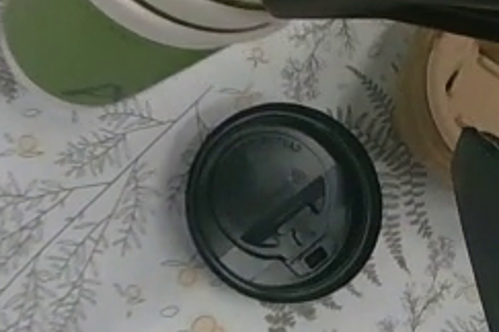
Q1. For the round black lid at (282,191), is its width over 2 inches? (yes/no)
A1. yes

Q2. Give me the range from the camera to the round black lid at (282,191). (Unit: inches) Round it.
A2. 15 inches

